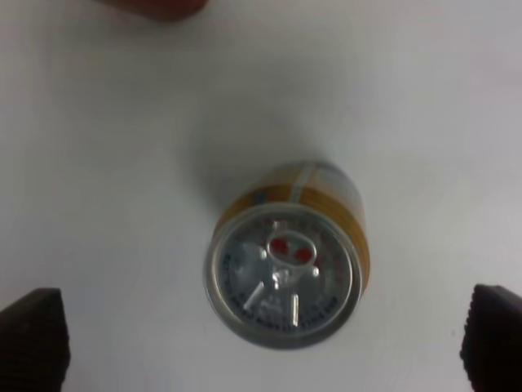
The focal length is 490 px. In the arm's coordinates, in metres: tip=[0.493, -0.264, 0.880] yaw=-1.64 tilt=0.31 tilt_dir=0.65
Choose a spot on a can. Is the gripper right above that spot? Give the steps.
Can: pixel (285, 258)
Spot straight below the gripper: (307, 253)
Error right in the picture ≈ -0.009 m
Error up in the picture ≈ -0.003 m
Picture right, in the arm's axes = (cos(yaw), sin(yaw)) = (cos(-1.64), sin(-1.64)) = (-0.069, -0.998)
Picture up, in the arm's axes = (-sin(yaw), cos(yaw)) = (0.998, -0.069)
Move = error right × picture right + error up × picture up = -0.009 × (-0.069, -0.998) + (-0.003) × (0.998, -0.069) = (-0.002, 0.009) m
Goal = tip + move = (0.493, -0.264) + (-0.002, 0.009) = (0.491, -0.255) m
Length of the move = √((-0.002)² + 0.009²) = 0.009 m
Lined up (within 0.02 m)? 0.009 < 0.02, so yes
